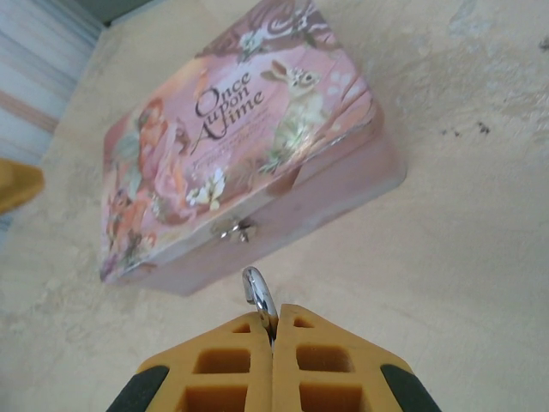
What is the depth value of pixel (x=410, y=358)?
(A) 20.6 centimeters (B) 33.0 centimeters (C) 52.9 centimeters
A
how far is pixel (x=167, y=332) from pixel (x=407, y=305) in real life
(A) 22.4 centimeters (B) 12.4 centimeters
A
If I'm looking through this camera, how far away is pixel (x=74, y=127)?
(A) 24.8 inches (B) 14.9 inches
A
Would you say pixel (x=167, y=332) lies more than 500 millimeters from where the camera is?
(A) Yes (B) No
B
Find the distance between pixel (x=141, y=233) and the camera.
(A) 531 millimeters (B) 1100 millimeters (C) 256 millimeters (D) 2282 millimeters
C
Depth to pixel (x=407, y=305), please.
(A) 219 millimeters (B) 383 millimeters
A
